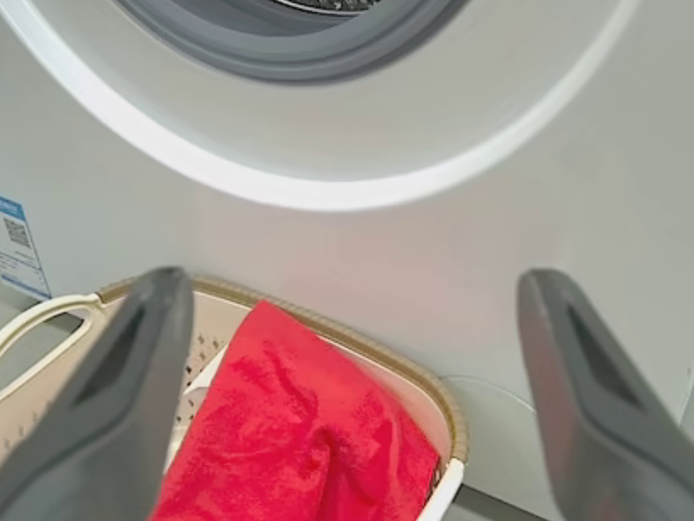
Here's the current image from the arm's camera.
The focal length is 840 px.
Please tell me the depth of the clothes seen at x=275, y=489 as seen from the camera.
18.8 in
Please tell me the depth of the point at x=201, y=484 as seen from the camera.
18.3 in
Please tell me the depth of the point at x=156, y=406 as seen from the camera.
3.7 in
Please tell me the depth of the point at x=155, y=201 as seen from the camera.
22.0 in
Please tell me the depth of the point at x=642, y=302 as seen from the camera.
16.9 in
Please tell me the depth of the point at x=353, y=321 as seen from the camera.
20.9 in
